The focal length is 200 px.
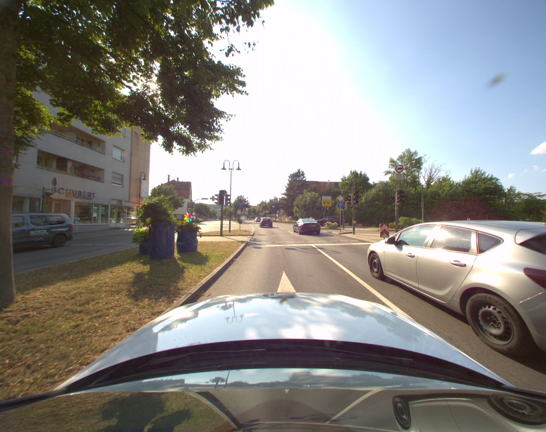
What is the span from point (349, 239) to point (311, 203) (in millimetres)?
26518

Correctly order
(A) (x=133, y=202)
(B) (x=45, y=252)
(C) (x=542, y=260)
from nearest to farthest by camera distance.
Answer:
1. (C) (x=542, y=260)
2. (B) (x=45, y=252)
3. (A) (x=133, y=202)

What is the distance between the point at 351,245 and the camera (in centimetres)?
1055

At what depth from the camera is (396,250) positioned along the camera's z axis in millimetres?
4272

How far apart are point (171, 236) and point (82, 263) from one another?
257 centimetres

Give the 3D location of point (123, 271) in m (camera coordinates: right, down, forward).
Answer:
(-3.98, 1.46, 5.31)

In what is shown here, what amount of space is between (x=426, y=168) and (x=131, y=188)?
212 feet

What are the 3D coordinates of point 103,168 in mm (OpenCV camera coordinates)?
(-16980, -4493, 19983)

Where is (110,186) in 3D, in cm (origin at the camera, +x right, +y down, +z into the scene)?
(-1697, -285, 2082)

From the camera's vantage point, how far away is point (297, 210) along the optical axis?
155ft

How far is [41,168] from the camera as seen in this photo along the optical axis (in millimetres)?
14704

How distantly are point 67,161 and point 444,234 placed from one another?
2469 cm

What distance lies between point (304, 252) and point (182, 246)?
16.1 feet

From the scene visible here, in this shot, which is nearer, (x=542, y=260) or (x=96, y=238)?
(x=542, y=260)

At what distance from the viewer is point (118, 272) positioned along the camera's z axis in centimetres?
520

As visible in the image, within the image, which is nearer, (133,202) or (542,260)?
(542,260)

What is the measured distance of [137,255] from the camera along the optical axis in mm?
7485

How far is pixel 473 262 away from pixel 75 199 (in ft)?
80.2

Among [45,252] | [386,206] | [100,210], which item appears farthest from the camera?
[386,206]

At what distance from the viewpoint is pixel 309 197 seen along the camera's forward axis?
42716mm

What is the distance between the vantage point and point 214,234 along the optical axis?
17.0 meters

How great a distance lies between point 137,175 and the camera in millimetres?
24727

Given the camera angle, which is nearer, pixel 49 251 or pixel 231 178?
pixel 49 251
